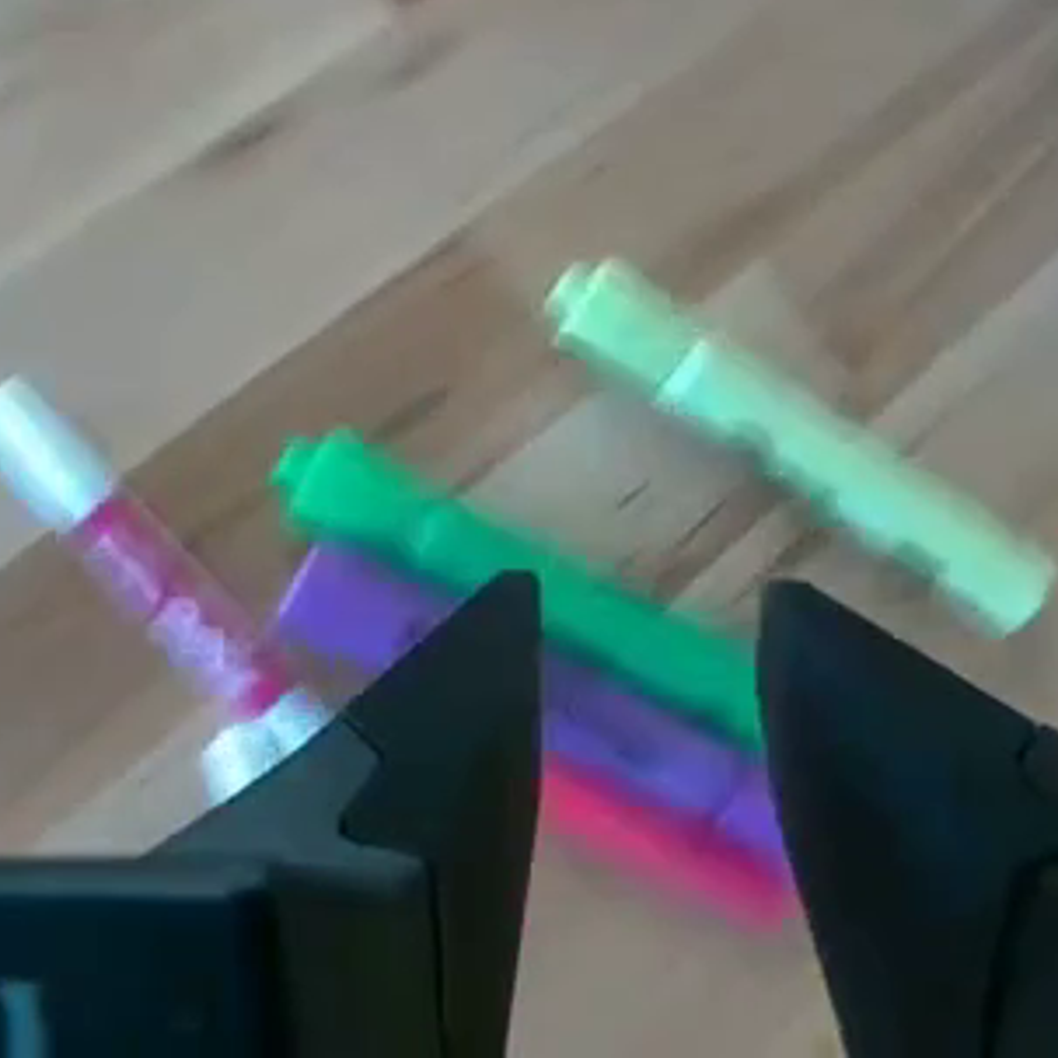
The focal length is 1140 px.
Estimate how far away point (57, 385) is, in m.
0.214
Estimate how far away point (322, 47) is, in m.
0.234
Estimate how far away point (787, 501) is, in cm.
24.5
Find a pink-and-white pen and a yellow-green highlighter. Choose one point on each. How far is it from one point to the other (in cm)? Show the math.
Pink-and-white pen: at (165, 591), depth ≈ 21.0 cm
Yellow-green highlighter: at (623, 326), depth ≈ 22.9 cm
Difference in the image plane ≈ 10.0 cm
Depth difference = 22.9 − 21.0 = 1.9 cm
Distance = √(difference in the image plane² + depth difference²) = √(10.0² + 1.9²) = 10.2 cm
